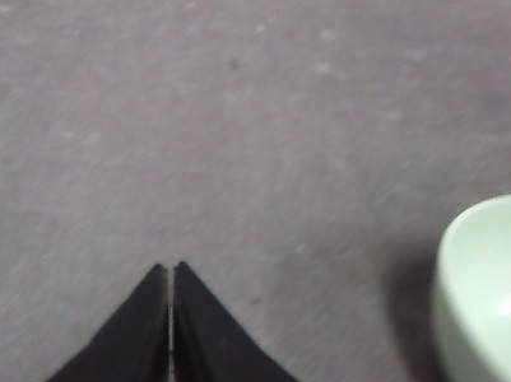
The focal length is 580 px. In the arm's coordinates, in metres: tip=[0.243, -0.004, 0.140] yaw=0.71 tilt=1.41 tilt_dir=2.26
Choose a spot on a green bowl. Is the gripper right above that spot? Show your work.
Green bowl: pixel (509, 308)
Spot straight below the gripper: below the image
Offset right in the image ≈ 0.163 m
Offset up in the image ≈ 0.100 m
Image right, in the arm's axes = (cos(yaw), sin(yaw)) = (cos(0.71), sin(0.71)) = (0.758, 0.652)
Image up, in the arm's axes = (-sin(yaw), cos(yaw)) = (-0.652, 0.758)
Move = offset right × image right + offset up × image up = 0.163 × (0.758, 0.652) + 0.100 × (-0.652, 0.758) = (0.058, 0.182) m
New position = tip + move = (0.243, -0.004) + (0.058, 0.182) = (0.301, 0.178) m
Length of the move = √(0.058² + 0.182²) = 0.191 m
Lined up (within 0.02 m)? 0.191 ≥ 0.02, so no
